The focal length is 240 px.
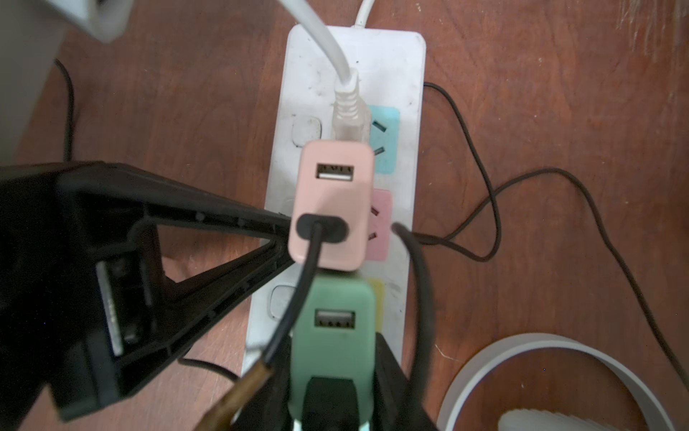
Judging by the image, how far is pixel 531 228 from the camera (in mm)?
152

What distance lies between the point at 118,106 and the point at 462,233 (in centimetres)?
24.0

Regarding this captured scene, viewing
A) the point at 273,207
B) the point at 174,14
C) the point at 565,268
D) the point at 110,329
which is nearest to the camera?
the point at 110,329

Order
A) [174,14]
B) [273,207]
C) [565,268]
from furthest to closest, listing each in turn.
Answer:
[174,14] > [565,268] > [273,207]

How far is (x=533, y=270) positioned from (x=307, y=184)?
0.155 m

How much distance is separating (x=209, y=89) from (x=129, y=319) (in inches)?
5.55

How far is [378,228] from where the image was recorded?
4.70 inches

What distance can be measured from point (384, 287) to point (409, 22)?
16.7 centimetres

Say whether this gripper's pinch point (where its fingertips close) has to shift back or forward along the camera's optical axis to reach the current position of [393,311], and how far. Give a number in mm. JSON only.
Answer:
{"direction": "forward", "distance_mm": 21}

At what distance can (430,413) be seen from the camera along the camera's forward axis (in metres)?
0.141

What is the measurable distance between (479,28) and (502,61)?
0.027 m

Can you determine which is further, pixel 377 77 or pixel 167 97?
pixel 167 97

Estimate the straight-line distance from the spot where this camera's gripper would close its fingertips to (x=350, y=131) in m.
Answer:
0.086

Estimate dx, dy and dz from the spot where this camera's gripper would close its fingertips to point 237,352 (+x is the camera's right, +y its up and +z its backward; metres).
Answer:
(-0.060, -0.028, -0.051)

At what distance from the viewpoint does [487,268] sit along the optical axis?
0.150 metres

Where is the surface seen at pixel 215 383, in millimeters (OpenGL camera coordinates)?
(-73, -95, -144)

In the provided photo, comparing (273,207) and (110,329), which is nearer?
(110,329)

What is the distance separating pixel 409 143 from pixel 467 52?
9.4 cm

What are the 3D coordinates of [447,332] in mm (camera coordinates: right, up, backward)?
(67, -67, -146)

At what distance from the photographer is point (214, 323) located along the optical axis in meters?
0.098

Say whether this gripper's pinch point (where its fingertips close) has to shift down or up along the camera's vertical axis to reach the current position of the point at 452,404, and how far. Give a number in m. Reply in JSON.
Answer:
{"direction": "down", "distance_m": 0.049}

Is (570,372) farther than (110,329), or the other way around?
(570,372)

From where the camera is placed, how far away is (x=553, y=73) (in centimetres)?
16.2

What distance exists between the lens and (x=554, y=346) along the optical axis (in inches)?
5.30

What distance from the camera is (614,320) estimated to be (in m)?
0.146

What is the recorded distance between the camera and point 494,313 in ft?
0.481

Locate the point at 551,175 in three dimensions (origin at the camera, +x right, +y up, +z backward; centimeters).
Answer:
(13.8, 2.3, -15.5)
